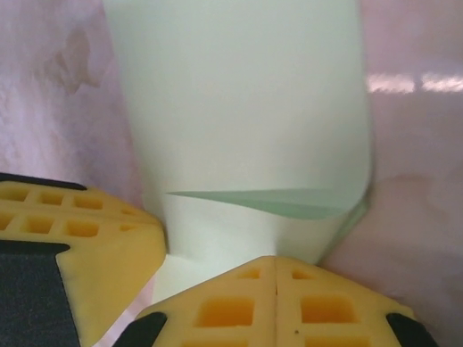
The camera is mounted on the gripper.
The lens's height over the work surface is 6.7 cm.
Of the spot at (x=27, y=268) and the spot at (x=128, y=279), the spot at (x=27, y=268) is higher.
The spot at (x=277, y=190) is 0.0 cm above the work surface.
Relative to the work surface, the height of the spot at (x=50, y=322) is 4.2 cm.
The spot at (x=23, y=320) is 4.7 cm above the work surface.
